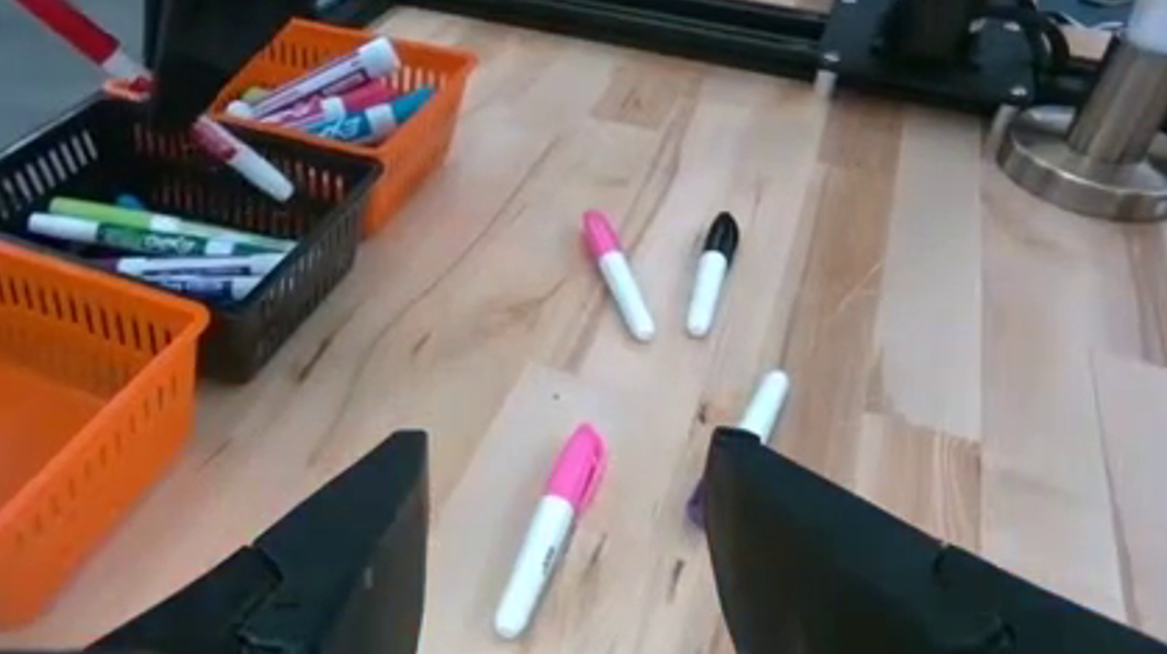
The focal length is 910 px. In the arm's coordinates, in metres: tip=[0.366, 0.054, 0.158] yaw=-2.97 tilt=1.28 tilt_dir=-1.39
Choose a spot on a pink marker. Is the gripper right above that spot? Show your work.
Pink marker: pixel (550, 527)
Going straight down, the gripper lands: below the image
Error right in the image: about 0.007 m
Error up in the image: about 0.120 m
Image right, in the arm's axes = (cos(yaw), sin(yaw)) = (cos(-2.97), sin(-2.97)) = (-0.985, -0.171)
Image up, in the arm's axes = (-sin(yaw), cos(yaw)) = (0.171, -0.985)
Move = error right * image right + error up * image up = 0.007 * (-0.985, -0.171) + 0.120 * (0.171, -0.985) = (0.014, -0.119) m
New position = tip + move = (0.366, 0.054) + (0.014, -0.119) = (0.380, -0.065) m
Length of the move = sqrt(0.014^2 + (-0.119)^2) = 0.120 m
Lined up (within 0.02 m)? 0.120 >= 0.02, so no
